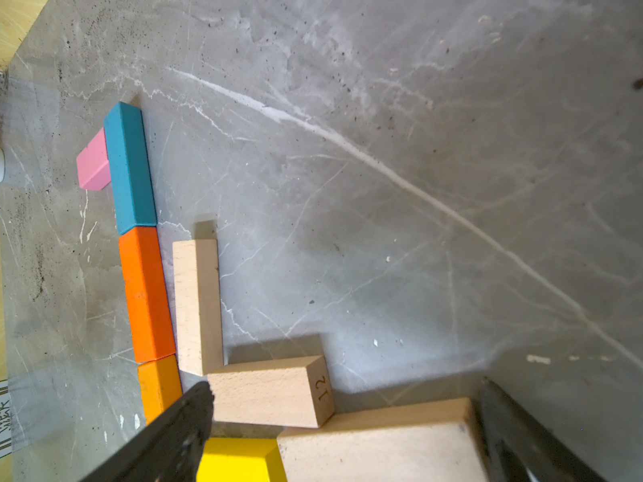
Operator: Identify whichever of the spot at x=418, y=209 and the spot at x=91, y=375 lies farther from the camera.
Robot: The spot at x=91, y=375.
Operator: Identify whichever of the spot at x=126, y=360 and the spot at x=177, y=75 lies farther from the camera.
Robot: The spot at x=126, y=360.
Operator: Identify whichever of the spot at x=347, y=347 and the spot at x=19, y=173 lies farther from the camera.
Robot: The spot at x=19, y=173.
Operator: Work out how far the spot at x=418, y=209 is from the spot at x=347, y=347. No need to be exact.
Robot: Approx. 7 cm.
Operator: Judging from the image, how far is the spot at x=17, y=347 from the spot at x=177, y=75? No need to be exact.
Robot: Approx. 50 cm.
Operator: Tell me how far into the scene the spot at x=17, y=347 sits, measured from the camera. No need to be exact.
Robot: Approx. 44 cm.
